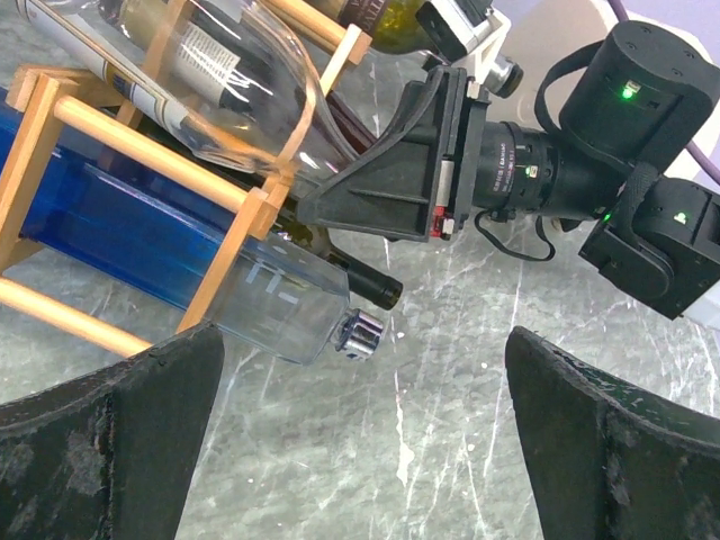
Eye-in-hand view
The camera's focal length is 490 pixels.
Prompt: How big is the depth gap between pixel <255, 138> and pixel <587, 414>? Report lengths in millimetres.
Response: around 190 millimetres

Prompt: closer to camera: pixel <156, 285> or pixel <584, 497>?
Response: pixel <584, 497>

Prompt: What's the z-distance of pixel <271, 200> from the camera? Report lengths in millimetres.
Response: around 252 millimetres

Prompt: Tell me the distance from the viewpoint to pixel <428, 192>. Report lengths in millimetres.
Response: around 285 millimetres

